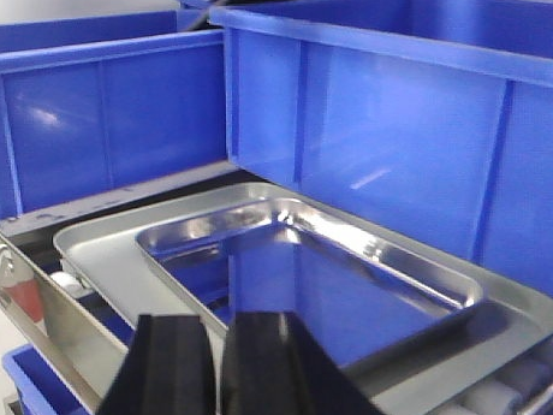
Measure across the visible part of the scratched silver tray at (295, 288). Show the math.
Actual size ≈ 33.6 cm
Opposite edges: (106, 218), (500, 365)
Size in pixels = √((500 - 106)² + (365 - 218)²) = 421 px
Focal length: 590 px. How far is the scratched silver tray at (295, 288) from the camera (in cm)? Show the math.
Distance = focal length × actual size / size in pixels = 590 × 33.6 / 421 = 47.1 cm
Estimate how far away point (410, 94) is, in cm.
47.2
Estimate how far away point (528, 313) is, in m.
0.405
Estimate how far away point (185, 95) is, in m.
0.682
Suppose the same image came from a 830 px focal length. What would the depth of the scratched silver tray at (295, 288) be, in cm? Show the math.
Distance = focal length × actual size / size in pixels = 830 × 33.6 / 421 = 66.2 cm
